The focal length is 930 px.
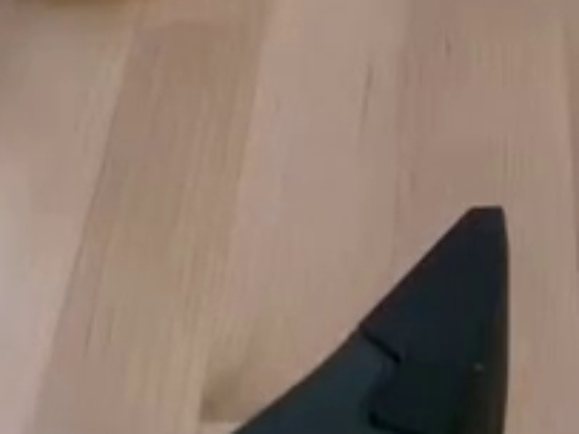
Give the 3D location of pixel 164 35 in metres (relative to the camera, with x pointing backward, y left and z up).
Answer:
(-0.312, 0.040, 0.060)

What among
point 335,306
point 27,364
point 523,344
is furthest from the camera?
point 27,364

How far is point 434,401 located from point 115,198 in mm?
232

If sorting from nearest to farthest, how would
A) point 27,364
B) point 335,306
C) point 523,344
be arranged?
point 523,344 → point 335,306 → point 27,364

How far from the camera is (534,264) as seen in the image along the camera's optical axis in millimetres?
225

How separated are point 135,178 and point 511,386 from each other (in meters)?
0.13

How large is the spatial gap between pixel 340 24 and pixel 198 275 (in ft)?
0.29

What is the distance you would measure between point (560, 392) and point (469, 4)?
12.1 centimetres

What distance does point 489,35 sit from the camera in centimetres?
26.2

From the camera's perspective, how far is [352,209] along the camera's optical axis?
25.3 cm

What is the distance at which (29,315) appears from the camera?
278mm

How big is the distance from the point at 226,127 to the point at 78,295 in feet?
0.20

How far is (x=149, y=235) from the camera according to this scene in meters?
0.28

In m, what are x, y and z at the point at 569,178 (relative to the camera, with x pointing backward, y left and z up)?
(-0.232, -0.072, 0.009)

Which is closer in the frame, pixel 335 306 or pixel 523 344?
pixel 523 344

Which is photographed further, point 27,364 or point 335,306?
point 27,364

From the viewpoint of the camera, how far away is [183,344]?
254mm

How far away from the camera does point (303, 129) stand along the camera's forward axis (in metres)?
0.27

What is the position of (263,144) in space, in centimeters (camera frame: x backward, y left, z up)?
(-27.5, 0.6, 2.1)

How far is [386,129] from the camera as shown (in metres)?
0.26

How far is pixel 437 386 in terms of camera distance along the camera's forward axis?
6.4cm

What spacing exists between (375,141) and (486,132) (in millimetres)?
32
